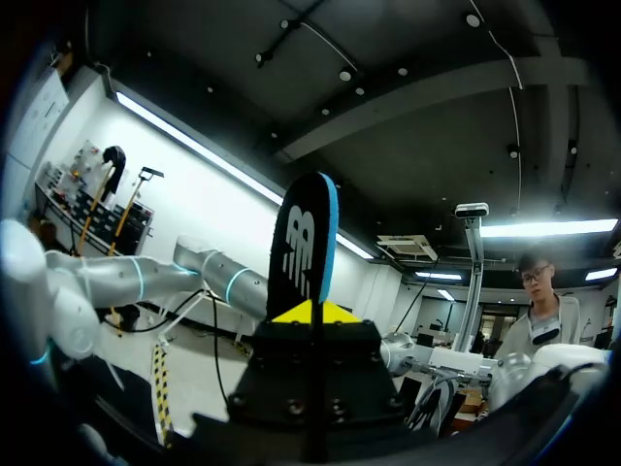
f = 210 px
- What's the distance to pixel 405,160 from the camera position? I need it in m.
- Depth: 2.667 m.
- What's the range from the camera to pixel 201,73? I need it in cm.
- Around 209.3 cm.
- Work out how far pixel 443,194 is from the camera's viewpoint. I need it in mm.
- The camera is 2910 mm from pixel 443,194.
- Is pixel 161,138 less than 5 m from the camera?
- Yes.
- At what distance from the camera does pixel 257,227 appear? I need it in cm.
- Around 335.7 cm.
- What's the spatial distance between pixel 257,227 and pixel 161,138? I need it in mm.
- About 2296 mm apart.
